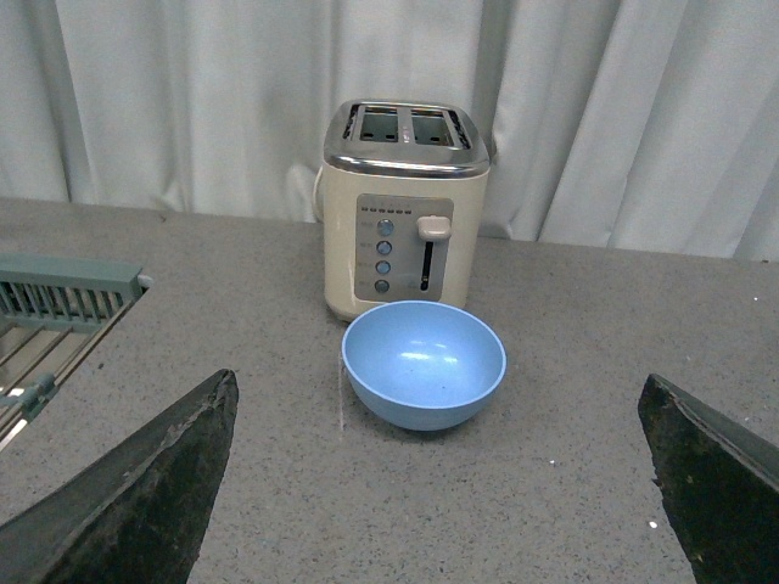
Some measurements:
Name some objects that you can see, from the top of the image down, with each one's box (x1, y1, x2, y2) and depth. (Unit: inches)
1. white curtain: [0, 0, 779, 260], 23.7 in
2. beige toaster: [319, 100, 489, 320], 16.3 in
3. gray-green dish rack: [0, 253, 144, 450], 23.5 in
4. light blue bowl: [342, 301, 506, 431], 18.1 in

